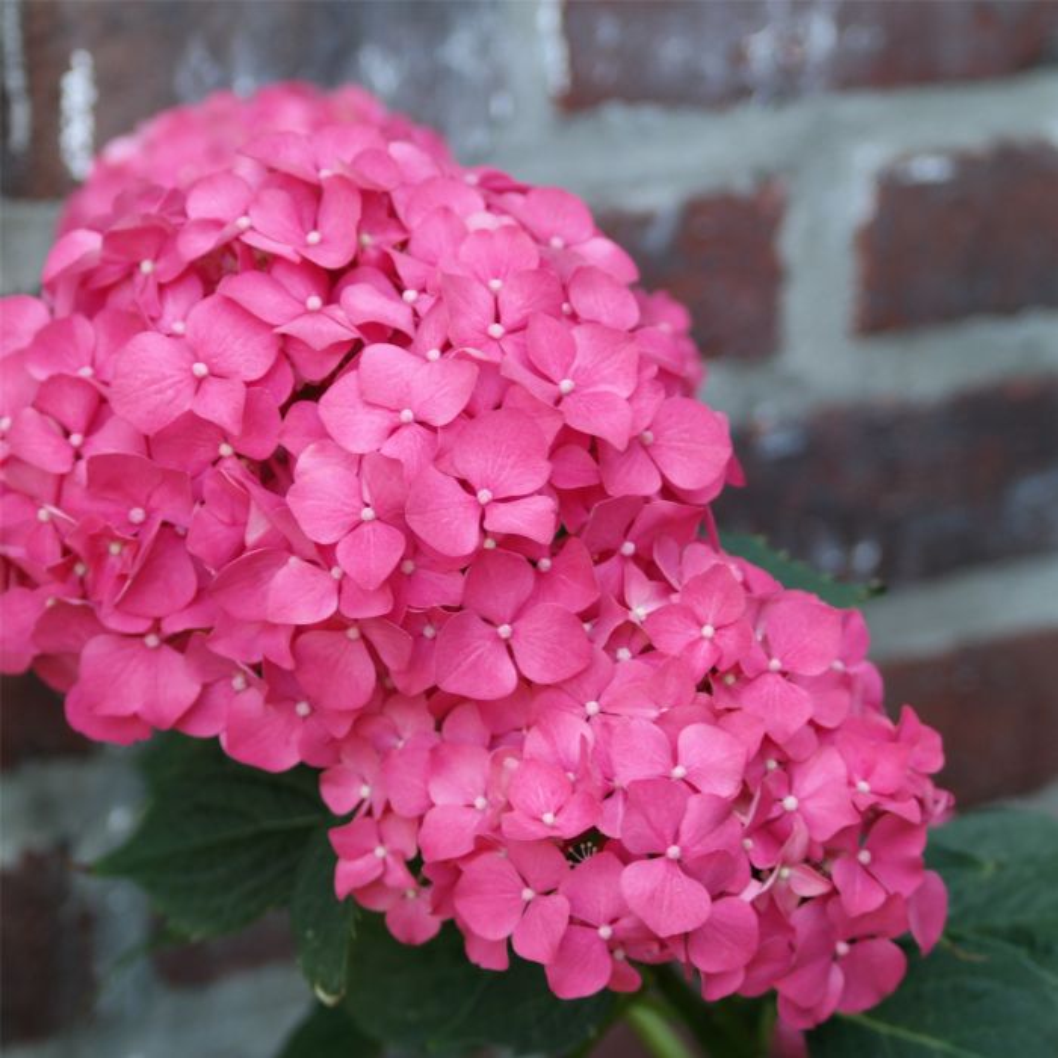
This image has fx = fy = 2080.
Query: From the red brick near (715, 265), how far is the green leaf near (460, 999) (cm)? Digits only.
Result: 32.1
